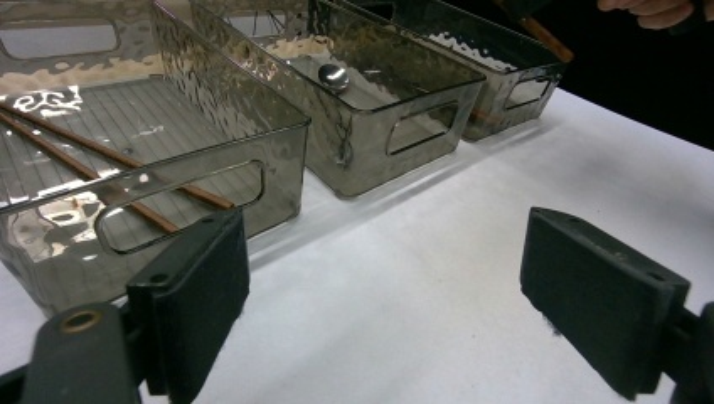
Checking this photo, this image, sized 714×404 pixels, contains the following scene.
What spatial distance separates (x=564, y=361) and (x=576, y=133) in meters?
0.33

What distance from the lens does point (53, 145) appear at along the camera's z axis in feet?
0.88

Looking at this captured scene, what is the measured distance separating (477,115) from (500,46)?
6.66 inches

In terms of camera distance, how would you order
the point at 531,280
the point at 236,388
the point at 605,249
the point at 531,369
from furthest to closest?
1. the point at 531,369
2. the point at 236,388
3. the point at 531,280
4. the point at 605,249

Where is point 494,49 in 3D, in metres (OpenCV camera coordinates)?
(0.180, -0.201, 0.477)

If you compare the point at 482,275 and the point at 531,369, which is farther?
the point at 482,275

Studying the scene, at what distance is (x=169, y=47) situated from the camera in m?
0.34

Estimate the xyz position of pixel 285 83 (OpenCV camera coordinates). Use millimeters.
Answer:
(-55, -91, 278)

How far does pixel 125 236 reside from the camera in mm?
222

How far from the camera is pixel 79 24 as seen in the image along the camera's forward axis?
319 mm

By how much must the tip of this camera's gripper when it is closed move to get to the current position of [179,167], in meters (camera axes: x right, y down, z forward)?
(-0.093, -0.024, 0.056)

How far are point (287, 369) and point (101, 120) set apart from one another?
273 millimetres

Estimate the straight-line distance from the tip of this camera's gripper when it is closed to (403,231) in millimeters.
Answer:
155

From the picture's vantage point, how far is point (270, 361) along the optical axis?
0.18m

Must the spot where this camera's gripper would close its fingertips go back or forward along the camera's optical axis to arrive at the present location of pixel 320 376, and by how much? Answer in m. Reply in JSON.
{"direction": "forward", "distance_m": 0.065}

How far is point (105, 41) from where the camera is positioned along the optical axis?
33.9cm

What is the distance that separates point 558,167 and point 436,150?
0.461ft

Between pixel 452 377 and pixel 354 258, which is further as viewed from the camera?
pixel 354 258

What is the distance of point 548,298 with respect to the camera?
0.09 m

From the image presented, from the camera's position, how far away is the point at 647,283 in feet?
0.21

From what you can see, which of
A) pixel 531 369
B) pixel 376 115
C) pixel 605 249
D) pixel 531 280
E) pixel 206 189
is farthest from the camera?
pixel 206 189

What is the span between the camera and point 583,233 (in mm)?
82

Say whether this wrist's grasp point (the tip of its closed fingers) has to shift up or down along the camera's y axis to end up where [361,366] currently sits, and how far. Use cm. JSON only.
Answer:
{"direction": "down", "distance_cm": 7.6}

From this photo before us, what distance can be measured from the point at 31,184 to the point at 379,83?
33.2 centimetres

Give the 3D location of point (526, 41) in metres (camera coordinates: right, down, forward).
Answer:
(0.206, -0.196, 0.442)

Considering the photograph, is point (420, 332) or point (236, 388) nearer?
point (236, 388)
